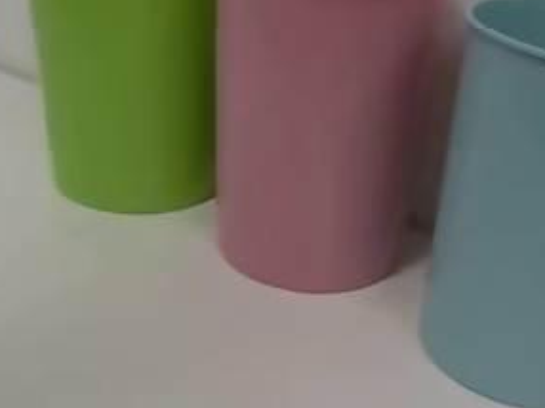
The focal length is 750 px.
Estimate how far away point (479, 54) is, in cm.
40.8
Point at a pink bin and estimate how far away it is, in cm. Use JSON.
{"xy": [319, 71], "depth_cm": 46.5}
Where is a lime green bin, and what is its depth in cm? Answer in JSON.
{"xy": [124, 20], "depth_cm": 53.4}
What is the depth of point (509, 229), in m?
0.42
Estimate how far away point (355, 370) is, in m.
0.49
